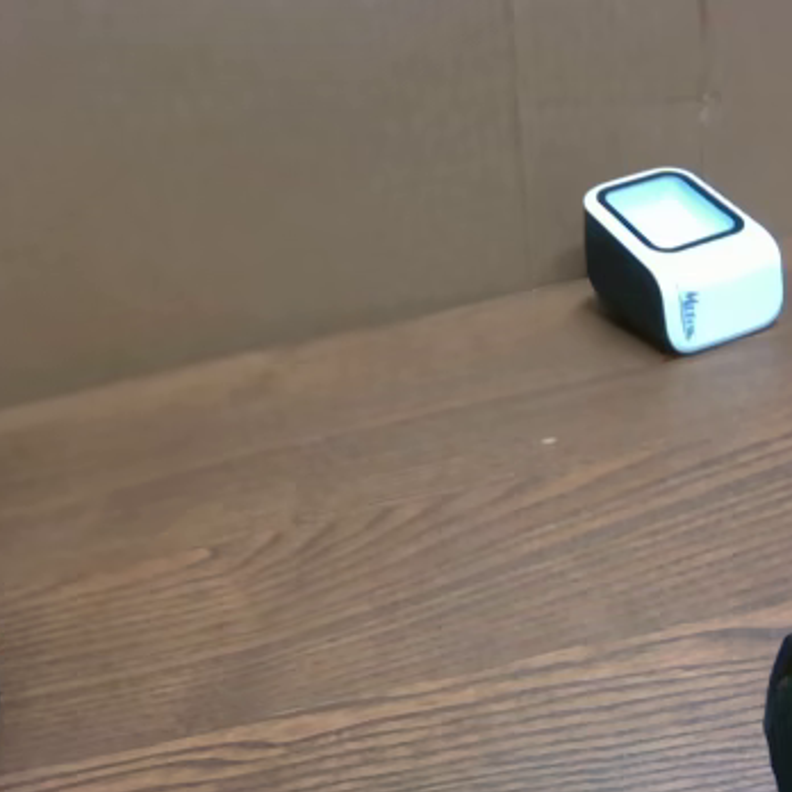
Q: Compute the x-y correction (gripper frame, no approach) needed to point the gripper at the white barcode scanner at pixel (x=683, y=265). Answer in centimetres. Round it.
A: Shift 19 cm right and 5 cm down.
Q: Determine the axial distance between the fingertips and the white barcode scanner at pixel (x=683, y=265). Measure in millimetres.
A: Around 384 mm to go.
